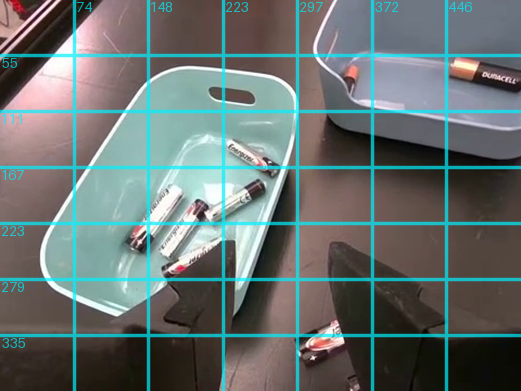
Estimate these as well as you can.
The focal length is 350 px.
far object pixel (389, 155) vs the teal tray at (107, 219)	pixel (389, 155)
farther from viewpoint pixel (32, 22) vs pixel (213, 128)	pixel (32, 22)
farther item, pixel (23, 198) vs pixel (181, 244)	pixel (23, 198)
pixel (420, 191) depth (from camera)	23 centimetres
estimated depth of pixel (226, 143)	26 centimetres
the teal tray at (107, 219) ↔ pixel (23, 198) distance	11 centimetres
